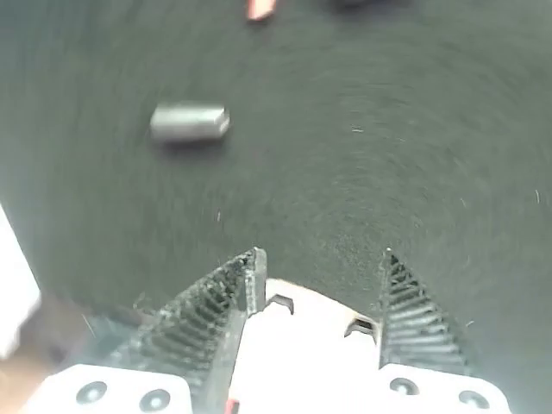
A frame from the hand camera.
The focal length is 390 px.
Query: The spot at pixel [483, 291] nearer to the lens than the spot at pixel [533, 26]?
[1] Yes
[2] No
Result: 2
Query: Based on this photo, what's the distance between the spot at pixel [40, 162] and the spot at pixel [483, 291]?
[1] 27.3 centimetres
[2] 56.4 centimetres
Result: 1
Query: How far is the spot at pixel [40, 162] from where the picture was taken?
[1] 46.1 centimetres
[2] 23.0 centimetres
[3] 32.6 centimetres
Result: 2
